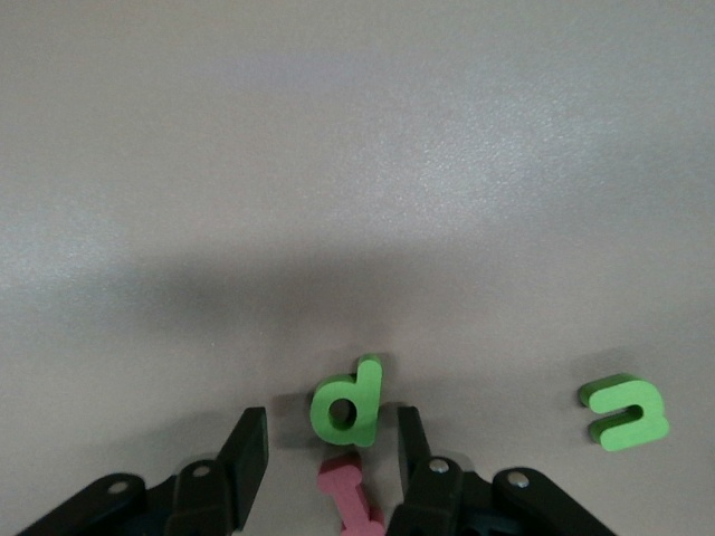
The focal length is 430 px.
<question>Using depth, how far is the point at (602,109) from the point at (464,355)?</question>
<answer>4 in.</answer>
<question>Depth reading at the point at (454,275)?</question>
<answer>6 in.</answer>
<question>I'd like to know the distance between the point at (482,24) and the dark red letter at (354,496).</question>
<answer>7 in.</answer>
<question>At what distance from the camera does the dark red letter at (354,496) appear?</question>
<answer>6 in.</answer>
